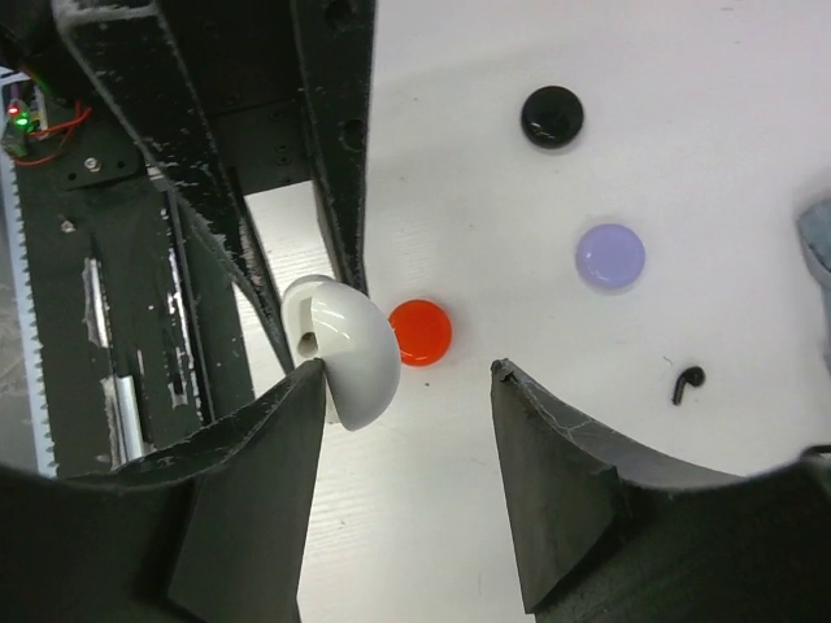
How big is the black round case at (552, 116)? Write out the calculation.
Real size ≈ 4.9 cm
Endpoints: (552, 86), (552, 148)
Apparent size = 148 - 86 = 62 px
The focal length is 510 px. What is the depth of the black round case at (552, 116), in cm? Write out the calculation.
Distance from the camera = focal length * real size / apparent size = 510 * 4.9 / 62 = 40.3 cm
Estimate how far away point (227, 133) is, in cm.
16.4
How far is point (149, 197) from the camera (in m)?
0.401
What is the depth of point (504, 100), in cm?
40.6
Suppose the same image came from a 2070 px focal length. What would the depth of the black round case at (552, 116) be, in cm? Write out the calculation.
Distance from the camera = focal length * real size / apparent size = 2070 * 4.9 / 62 = 163.6 cm
